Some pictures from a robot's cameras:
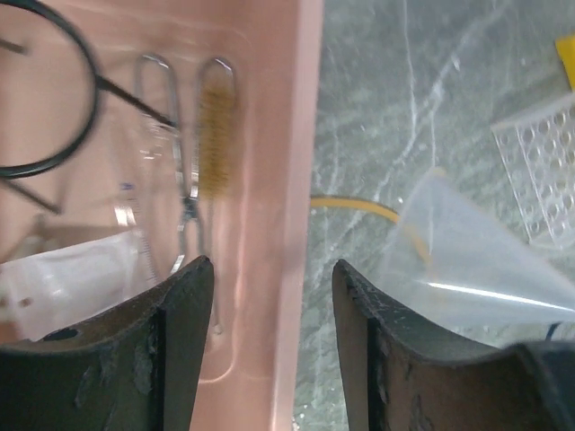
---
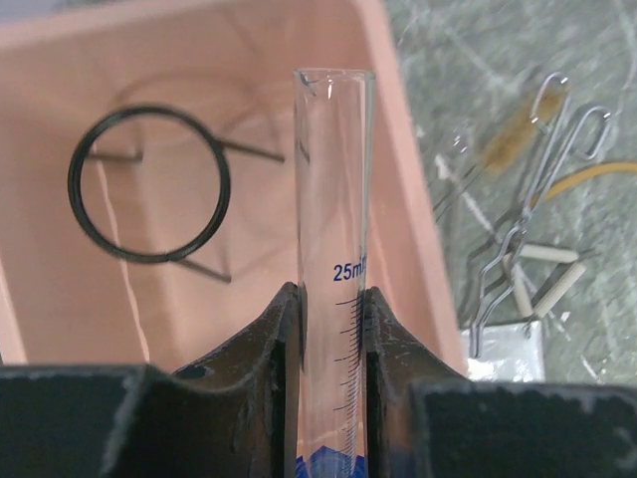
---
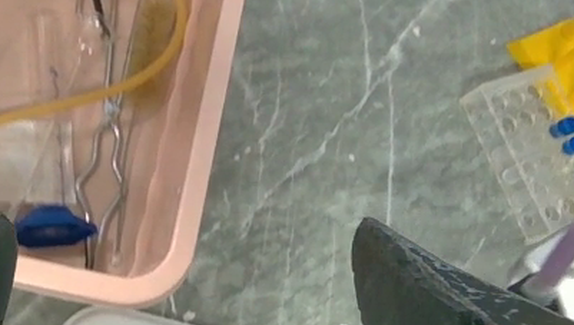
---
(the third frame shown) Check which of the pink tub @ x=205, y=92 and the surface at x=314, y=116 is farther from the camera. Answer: the surface at x=314, y=116
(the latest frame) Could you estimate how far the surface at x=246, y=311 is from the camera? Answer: about 42.9 centimetres
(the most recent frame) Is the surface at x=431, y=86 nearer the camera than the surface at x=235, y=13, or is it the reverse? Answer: the surface at x=235, y=13
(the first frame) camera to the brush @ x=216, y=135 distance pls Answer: about 31.5 centimetres
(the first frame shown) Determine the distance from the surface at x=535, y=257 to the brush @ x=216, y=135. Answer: about 34.2 centimetres
